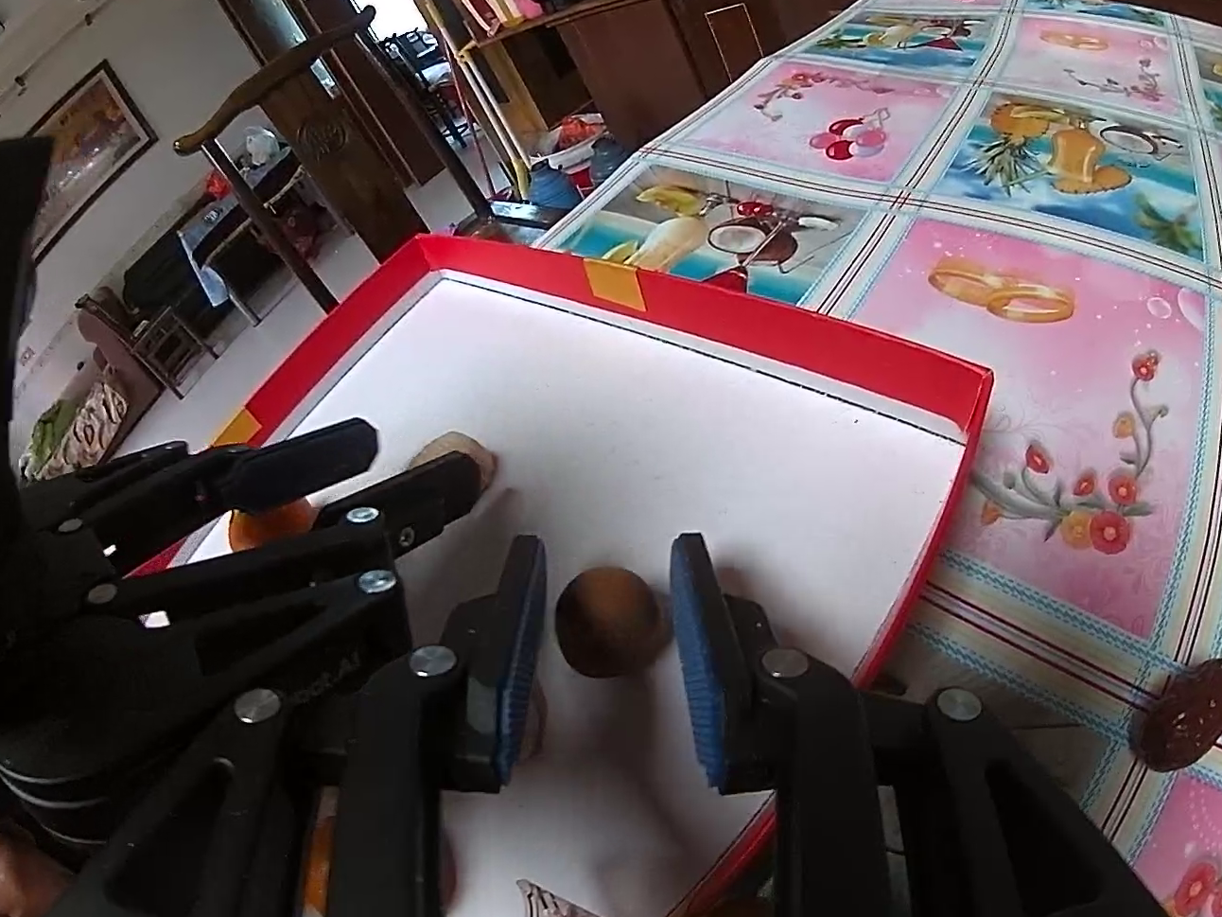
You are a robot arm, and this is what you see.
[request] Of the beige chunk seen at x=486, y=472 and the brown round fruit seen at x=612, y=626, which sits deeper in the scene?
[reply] The beige chunk
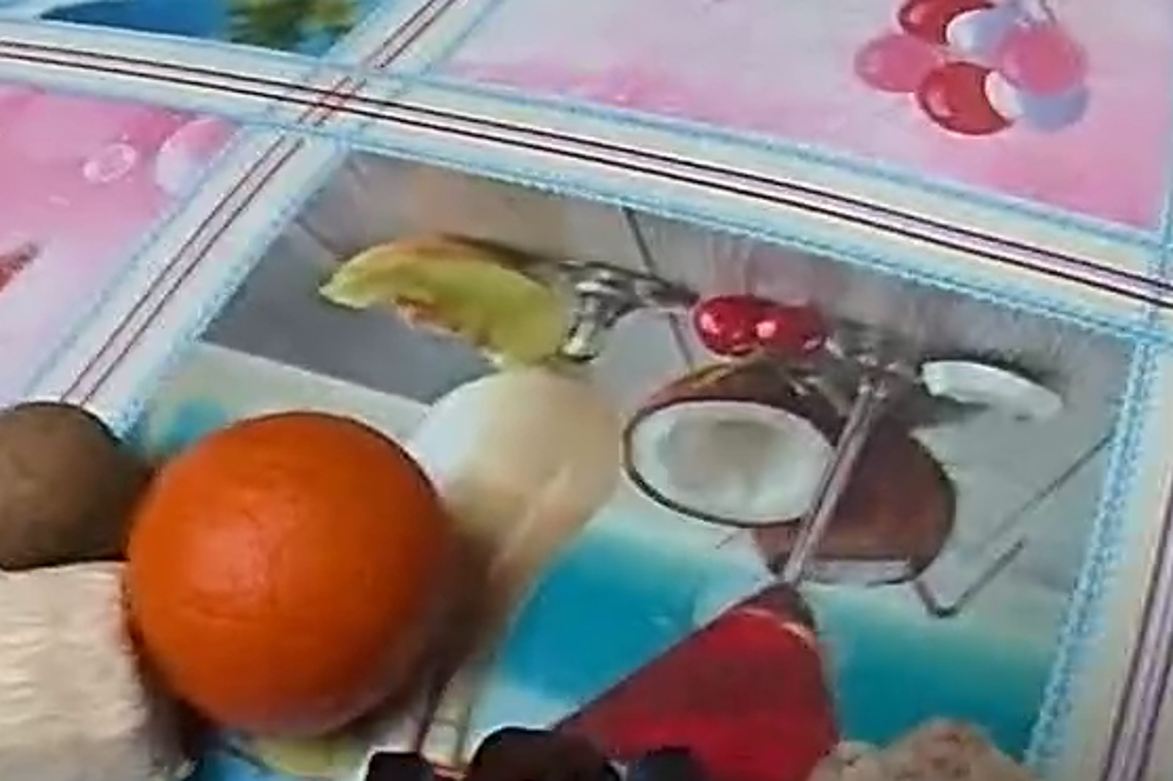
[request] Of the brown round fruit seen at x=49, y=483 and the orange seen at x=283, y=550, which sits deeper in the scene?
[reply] The brown round fruit
